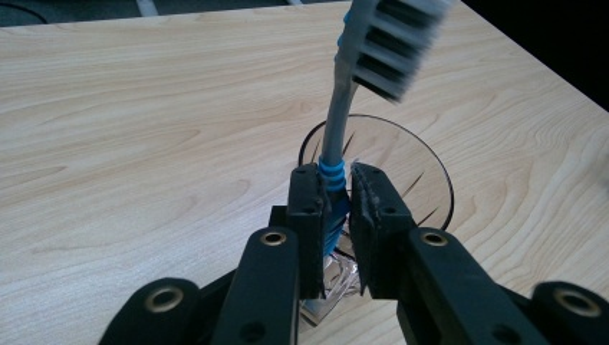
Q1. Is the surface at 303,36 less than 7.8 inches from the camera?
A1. no

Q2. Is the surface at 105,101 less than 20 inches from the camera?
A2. yes

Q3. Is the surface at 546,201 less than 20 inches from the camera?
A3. yes

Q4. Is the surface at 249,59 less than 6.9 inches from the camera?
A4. no

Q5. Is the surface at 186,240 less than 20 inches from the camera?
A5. yes

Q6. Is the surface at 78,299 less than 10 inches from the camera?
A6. yes

